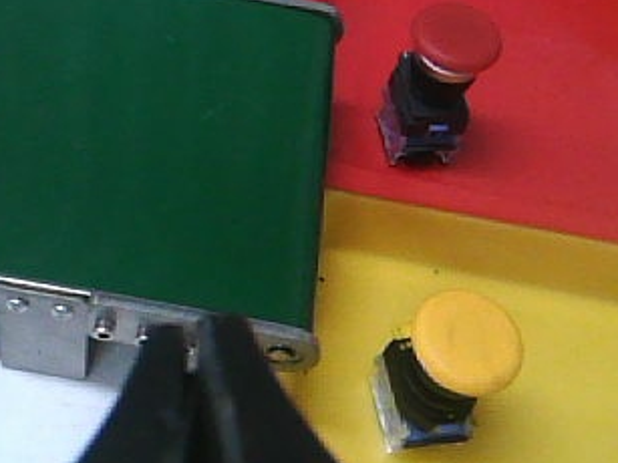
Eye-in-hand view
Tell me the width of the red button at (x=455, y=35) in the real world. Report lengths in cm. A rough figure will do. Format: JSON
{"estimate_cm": 4}

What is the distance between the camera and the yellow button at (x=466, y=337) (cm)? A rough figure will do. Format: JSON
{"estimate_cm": 34}

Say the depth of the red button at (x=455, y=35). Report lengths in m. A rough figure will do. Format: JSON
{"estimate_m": 0.41}

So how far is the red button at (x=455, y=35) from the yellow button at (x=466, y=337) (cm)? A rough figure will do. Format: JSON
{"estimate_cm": 13}

